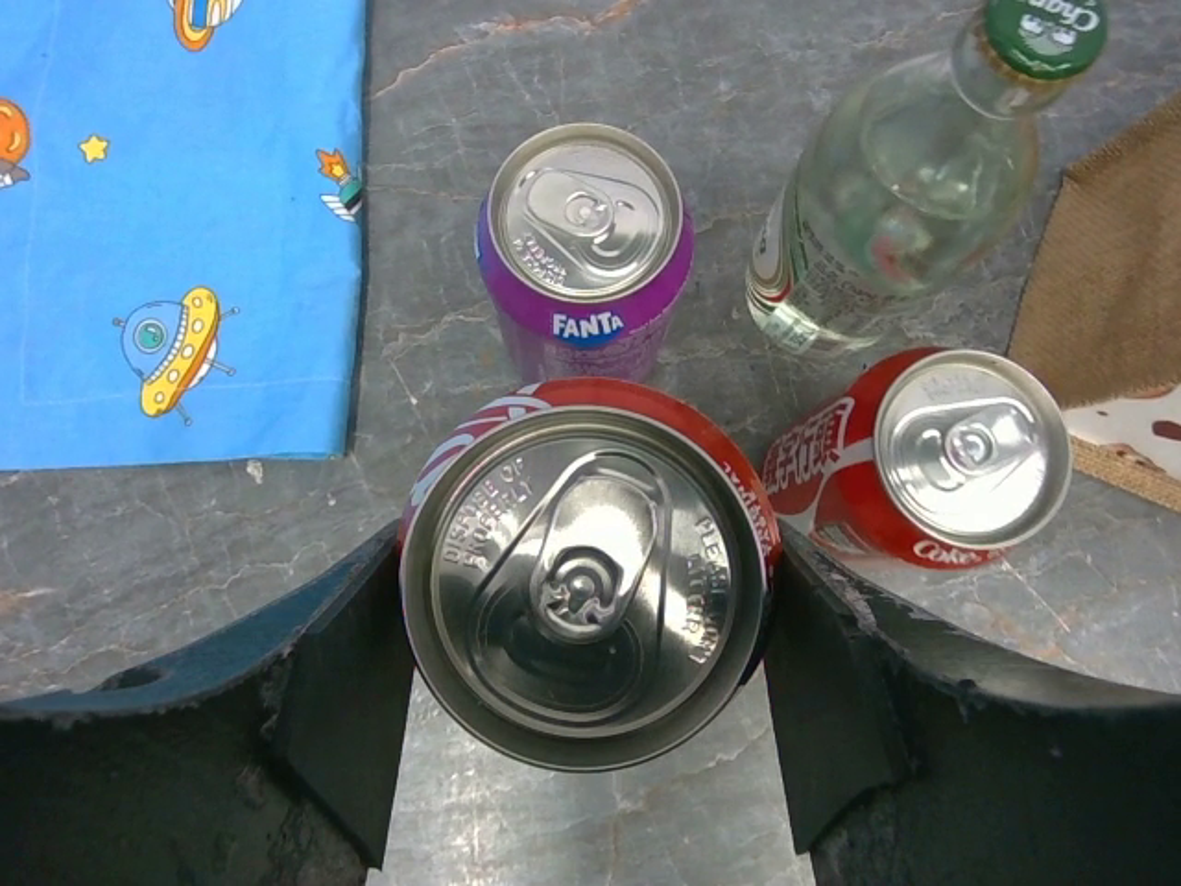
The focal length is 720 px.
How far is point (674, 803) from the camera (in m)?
0.28
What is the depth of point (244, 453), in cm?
28.7
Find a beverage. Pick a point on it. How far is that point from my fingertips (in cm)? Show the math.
Where the fingertips would meet: pixel (590, 534), depth ≈ 14.9 cm
Beverage: pixel (584, 229), depth ≈ 19.8 cm
Forward = object depth - fingertip depth = 19.8 - 14.9 = 4.9 cm
Right of the fingertips ≈ -0.2 cm
Down from the fingertips ≈ -7.7 cm
Straight-line distance = √(forward² + right² + down²) = √(4.9² + (-0.2)² + (-7.7)²) = 9.1 cm
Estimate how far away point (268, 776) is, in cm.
7.4
